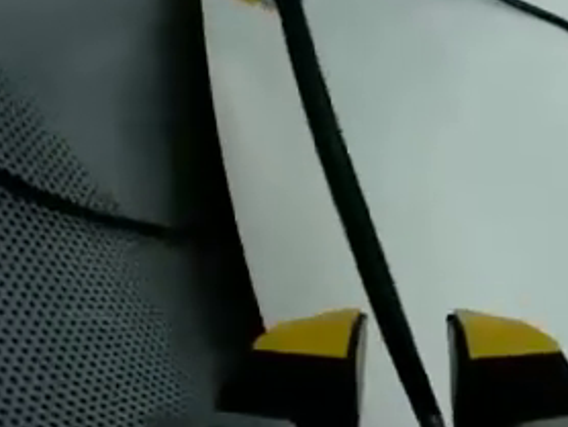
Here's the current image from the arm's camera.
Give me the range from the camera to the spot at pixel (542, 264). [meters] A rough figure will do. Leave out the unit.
0.19

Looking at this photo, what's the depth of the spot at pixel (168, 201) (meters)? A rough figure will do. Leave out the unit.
0.21

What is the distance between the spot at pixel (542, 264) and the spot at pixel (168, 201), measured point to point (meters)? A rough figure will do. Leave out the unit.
0.19

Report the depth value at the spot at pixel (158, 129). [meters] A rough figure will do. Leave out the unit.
0.22

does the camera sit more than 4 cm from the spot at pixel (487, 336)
yes

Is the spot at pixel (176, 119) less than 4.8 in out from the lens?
no

